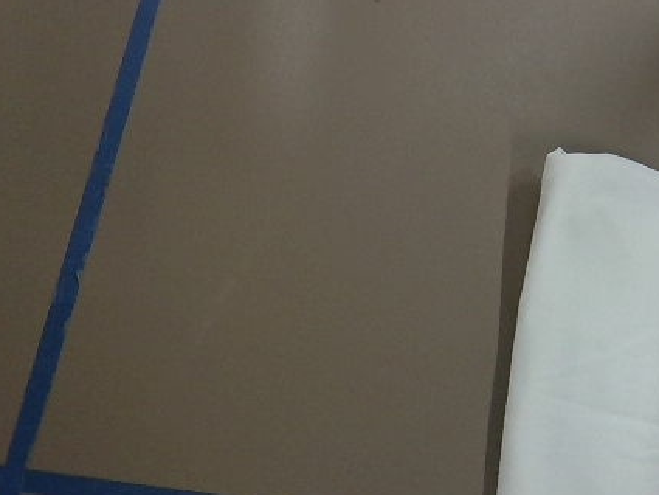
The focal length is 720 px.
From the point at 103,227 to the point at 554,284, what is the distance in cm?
24.3

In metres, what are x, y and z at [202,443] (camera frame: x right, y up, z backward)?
(-0.059, -0.091, -0.345)

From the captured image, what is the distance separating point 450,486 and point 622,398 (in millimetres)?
113

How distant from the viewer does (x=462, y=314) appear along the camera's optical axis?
1.270ft

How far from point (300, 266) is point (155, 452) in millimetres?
111

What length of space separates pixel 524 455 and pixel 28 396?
9.60 inches

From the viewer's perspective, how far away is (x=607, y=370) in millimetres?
398

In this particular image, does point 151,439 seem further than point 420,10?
No

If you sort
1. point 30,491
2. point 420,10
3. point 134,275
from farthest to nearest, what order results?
point 420,10
point 134,275
point 30,491

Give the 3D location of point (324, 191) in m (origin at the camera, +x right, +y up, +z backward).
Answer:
(-0.002, 0.030, -0.385)

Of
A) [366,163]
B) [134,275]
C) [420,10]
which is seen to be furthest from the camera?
[420,10]

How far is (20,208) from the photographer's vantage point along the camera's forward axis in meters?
0.351

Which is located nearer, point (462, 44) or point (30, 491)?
point (30, 491)

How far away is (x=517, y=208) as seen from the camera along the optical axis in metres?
0.408

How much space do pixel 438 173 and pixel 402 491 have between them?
170mm

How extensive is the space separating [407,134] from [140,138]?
0.469ft

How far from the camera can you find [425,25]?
1.382ft

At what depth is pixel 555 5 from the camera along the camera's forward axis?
0.446 metres

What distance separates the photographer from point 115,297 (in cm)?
35.1

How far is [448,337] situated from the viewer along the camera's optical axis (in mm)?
383

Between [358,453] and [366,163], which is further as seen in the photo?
[366,163]

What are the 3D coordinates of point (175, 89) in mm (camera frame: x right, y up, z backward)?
(-80, 83, -380)

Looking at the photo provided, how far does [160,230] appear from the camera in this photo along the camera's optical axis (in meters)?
0.363
